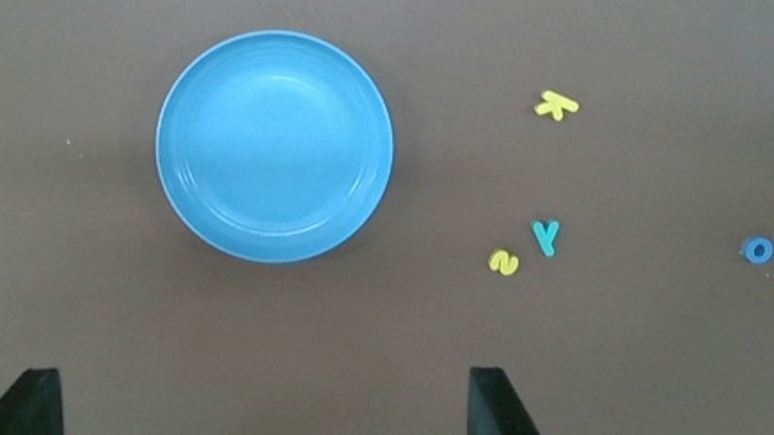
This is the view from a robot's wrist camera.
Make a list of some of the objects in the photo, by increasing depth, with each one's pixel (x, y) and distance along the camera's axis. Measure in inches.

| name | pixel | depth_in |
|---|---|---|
| blue plate | [276, 146] | 23.5 |
| blue letter o | [758, 249] | 24.7 |

